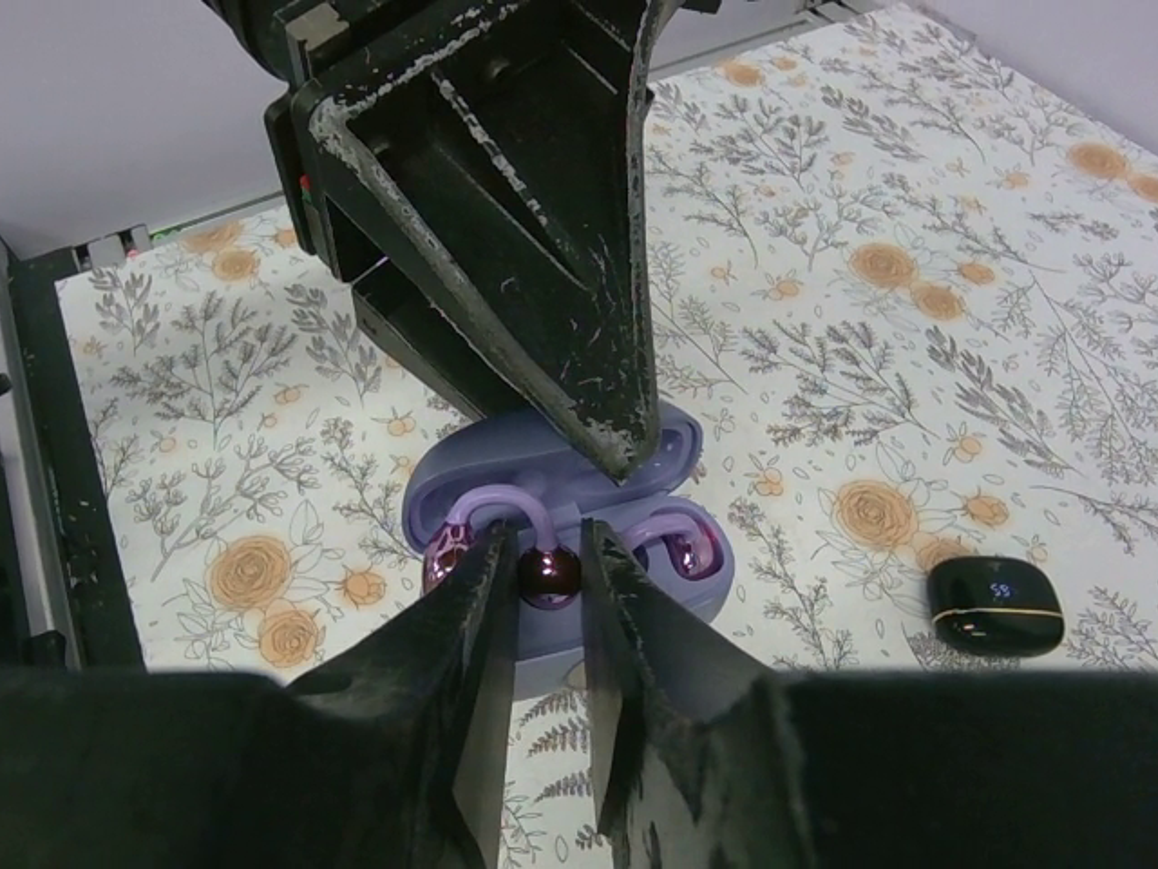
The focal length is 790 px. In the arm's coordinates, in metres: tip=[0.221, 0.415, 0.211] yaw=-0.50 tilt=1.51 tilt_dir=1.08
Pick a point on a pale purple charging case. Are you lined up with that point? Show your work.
Pale purple charging case: at (670, 460)
Where the gripper would land if lowered vertically: (565, 792)
Offset right in the image ≈ 0.024 m
Offset up in the image ≈ 0.017 m
Image right, in the arm's axes = (cos(yaw), sin(yaw)) = (cos(-0.50), sin(-0.50)) = (0.878, -0.479)
Image up, in the arm's axes = (-sin(yaw), cos(yaw)) = (0.479, 0.878)
Move = offset right × image right + offset up × image up = 0.024 × (0.878, -0.479) + 0.017 × (0.479, 0.878) = (0.029, 0.003) m
Target = tip + move = (0.221, 0.415) + (0.029, 0.003) = (0.250, 0.418) m
Length of the move = √(0.029² + 0.003²) = 0.029 m
Lined up (within 0.02 m)? 0.029 ≥ 0.02, so no
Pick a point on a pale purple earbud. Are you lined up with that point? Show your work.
Pale purple earbud: at (547, 576)
Where the gripper would land if lowered vertically: (565, 792)
Offset right in the image ≈ -0.001 m
Offset up in the image ≈ -0.007 m (as if seen from straight overhead; perspective puts the point's pixel above the landing spot)
Image right, in the arm's axes = (cos(yaw), sin(yaw)) = (cos(-0.50), sin(-0.50)) = (0.878, -0.479)
Image up, in the arm's axes = (-sin(yaw), cos(yaw)) = (0.479, 0.878)
Move = offset right × image right + offset up × image up = -0.001 × (0.878, -0.479) + (-0.007) × (0.479, 0.878) = (-0.004, -0.006) m
Target = tip + move = (0.221, 0.415) + (-0.004, -0.006) = (0.217, 0.409) m
Length of the move = √((-0.004)² + (-0.006)²) = 0.007 m
Lined up (within 0.02 m)? 0.007 < 0.02, so yes
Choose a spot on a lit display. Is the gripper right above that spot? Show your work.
Lit display: at (999, 594)
Where the gripper would land if lowered vertically: (565, 792)
Offset right in the image ≈ 0.187 m
Offset up in the image ≈ 0.073 m
Image right, in the arm's axes = (cos(yaw), sin(yaw)) = (cos(-0.50), sin(-0.50)) = (0.878, -0.479)
Image up, in the arm's axes = (-sin(yaw), cos(yaw)) = (0.479, 0.878)
Move = offset right × image right + offset up × image up = 0.187 × (0.878, -0.479) + 0.073 × (0.479, 0.878) = (0.199, -0.025) m
Target = tip + move = (0.221, 0.415) + (0.199, -0.025) = (0.420, 0.390) m
Length of the move = √(0.199² + (-0.025)²) = 0.201 m
Lined up (within 0.02 m)? 0.201 ≥ 0.02, so no
